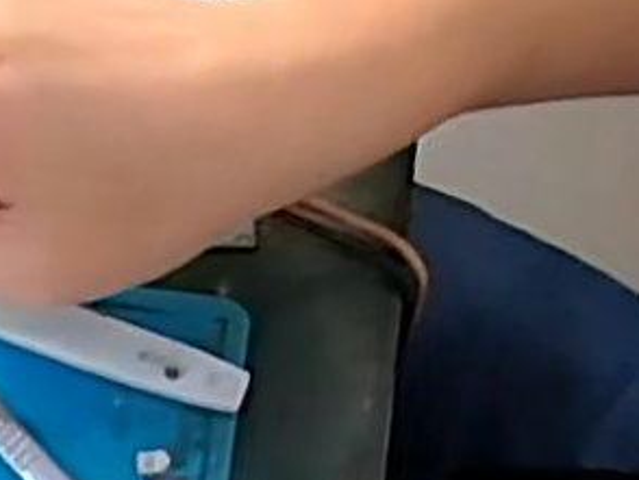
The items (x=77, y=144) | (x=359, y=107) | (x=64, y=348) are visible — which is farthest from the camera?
(x=64, y=348)

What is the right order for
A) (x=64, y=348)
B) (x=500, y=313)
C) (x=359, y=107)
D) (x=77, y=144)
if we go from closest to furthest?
(x=77, y=144), (x=359, y=107), (x=64, y=348), (x=500, y=313)

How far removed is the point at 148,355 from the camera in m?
0.36

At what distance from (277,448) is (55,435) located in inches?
2.25

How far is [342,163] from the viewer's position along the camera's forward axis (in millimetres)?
333

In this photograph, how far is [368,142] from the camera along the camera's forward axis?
33.4 centimetres

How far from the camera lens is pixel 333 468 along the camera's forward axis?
1.190 feet

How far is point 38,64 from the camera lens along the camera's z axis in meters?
0.30

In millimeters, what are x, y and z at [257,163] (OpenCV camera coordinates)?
(-14, -17, 315)

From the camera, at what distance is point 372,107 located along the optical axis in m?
0.33

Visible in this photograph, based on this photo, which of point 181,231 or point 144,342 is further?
point 144,342

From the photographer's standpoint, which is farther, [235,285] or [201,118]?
[235,285]

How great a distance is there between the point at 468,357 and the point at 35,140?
1.185ft

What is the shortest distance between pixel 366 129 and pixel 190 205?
0.05m

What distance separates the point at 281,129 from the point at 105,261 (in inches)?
1.92

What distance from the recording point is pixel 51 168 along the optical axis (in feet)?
0.96

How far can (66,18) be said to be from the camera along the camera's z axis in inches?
12.23

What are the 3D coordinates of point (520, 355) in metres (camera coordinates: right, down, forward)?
(0.088, 0.051, 0.626)

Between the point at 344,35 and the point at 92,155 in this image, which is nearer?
the point at 92,155

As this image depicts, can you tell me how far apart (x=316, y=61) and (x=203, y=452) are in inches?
4.18

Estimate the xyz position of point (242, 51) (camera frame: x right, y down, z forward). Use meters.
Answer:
(-0.017, -0.042, 0.320)

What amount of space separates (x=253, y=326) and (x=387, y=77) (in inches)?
3.29

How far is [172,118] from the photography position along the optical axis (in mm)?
301
